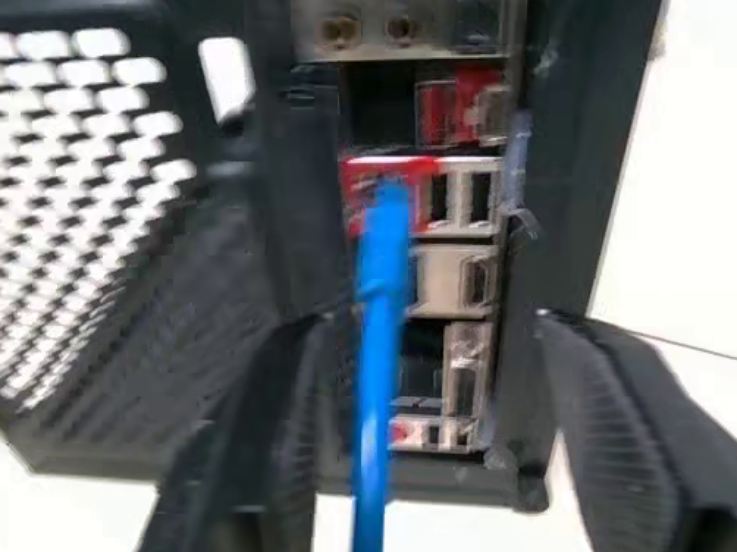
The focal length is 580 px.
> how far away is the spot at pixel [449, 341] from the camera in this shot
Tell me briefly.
Roughly 16 centimeters.
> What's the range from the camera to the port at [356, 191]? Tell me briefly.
13 centimeters, roughly.
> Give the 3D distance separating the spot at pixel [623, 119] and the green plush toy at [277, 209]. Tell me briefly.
No green plush toy in view, so I can't say.
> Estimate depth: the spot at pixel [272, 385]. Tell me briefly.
Roughly 7 centimeters from the viewpoint.
